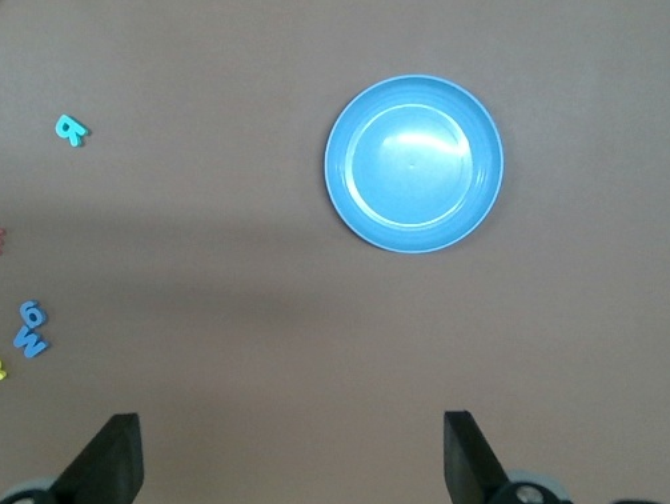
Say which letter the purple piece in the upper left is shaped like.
The piece in the upper left is teal rather than purple, and it is shaped like an R.
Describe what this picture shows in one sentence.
A round blue plate sits on a plain brownish-grey surface, with a few small colorful letter- and number-shaped pieces toward the left and two dark gripper fingers at the bottom.
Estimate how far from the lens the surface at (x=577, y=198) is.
23.2 inches.
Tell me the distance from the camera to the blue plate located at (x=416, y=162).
23.2 inches.
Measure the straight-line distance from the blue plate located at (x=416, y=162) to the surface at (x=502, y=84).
5.1 inches.
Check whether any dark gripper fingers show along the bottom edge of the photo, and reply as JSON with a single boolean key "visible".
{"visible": true}
